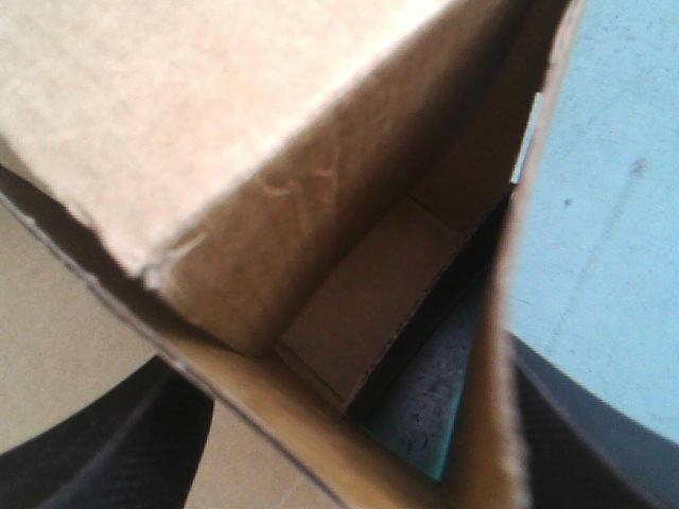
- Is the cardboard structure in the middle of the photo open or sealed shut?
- Open
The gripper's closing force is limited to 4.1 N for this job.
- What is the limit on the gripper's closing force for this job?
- 4.1 N
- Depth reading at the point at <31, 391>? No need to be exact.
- 0.25 m, roughly.
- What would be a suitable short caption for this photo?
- Close-up of brown cardboard
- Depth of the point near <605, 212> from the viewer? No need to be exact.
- The depth is 0.24 m.
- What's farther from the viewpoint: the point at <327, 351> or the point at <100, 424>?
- The point at <327, 351> is more distant.
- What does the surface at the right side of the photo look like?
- It is a pale blue surface with a few dark marks.
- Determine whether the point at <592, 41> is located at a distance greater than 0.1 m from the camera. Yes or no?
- yes
